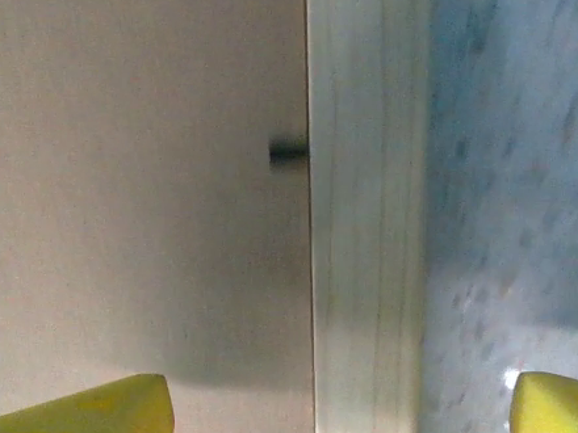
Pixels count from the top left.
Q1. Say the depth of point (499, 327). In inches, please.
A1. 4.1 inches

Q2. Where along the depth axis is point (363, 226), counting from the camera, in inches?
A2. 3.6 inches

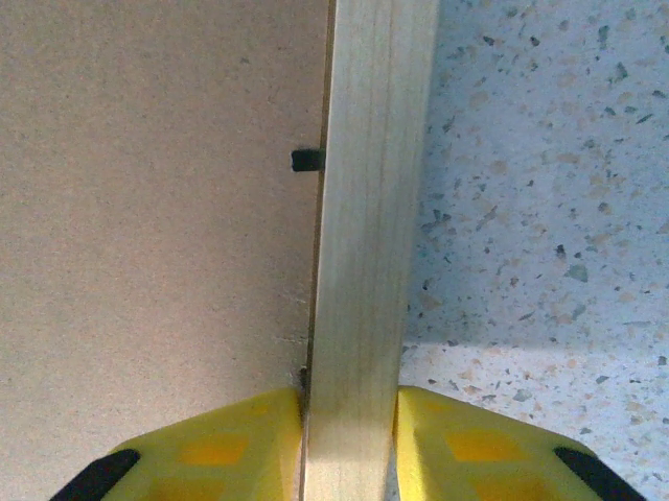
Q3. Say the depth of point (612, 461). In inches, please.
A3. 4.3 inches

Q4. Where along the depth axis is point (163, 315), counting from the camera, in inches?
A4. 4.4 inches

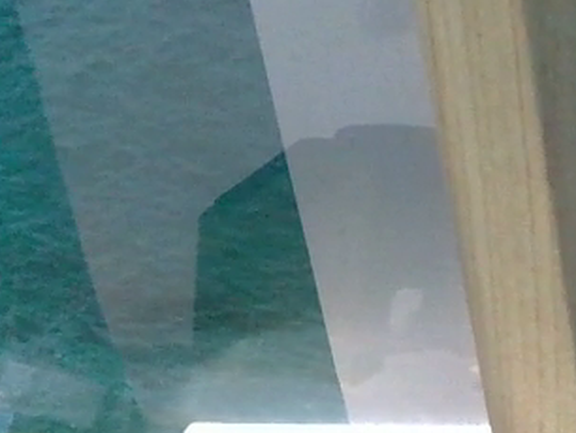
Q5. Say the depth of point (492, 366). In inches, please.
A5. 3.2 inches

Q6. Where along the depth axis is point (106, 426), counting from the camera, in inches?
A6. 5.1 inches

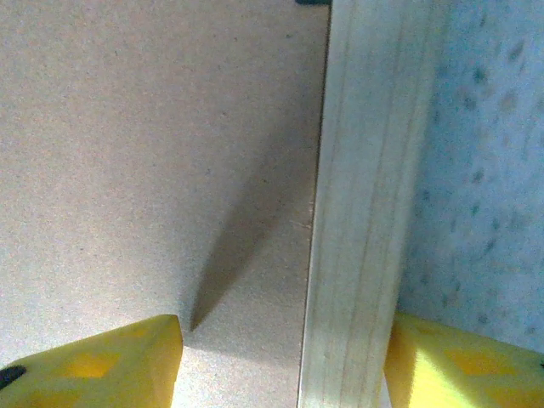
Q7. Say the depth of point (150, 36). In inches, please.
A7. 3.4 inches

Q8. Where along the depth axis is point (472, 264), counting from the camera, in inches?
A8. 3.3 inches

